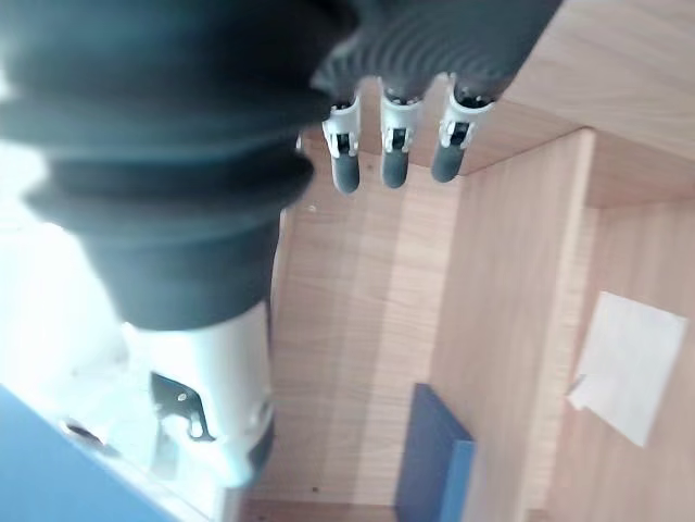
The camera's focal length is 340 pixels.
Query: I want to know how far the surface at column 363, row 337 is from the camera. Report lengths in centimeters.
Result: 54.3 cm
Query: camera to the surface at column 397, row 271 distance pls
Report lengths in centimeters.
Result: 55.3 cm
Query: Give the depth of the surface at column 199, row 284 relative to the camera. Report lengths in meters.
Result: 0.075 m
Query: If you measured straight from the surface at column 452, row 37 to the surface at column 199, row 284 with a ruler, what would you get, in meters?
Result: 0.077 m
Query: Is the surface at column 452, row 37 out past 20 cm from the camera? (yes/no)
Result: No
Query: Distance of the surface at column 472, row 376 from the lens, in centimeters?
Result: 43.4 cm
